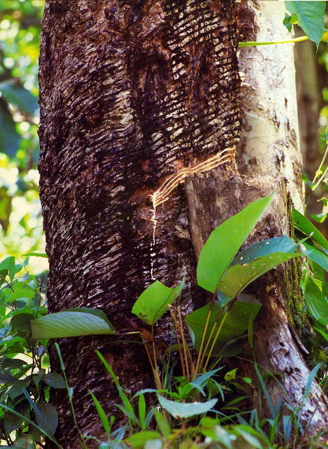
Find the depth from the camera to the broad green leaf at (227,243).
Its depth is about 131 centimeters.
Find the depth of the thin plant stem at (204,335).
Its depth is about 134 centimeters.
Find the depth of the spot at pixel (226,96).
Its depth is about 170 centimeters.
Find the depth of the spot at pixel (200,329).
Its depth is about 140 centimeters.
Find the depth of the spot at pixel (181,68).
Its depth is about 167 centimeters.
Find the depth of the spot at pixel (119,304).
Its depth is about 156 centimeters.
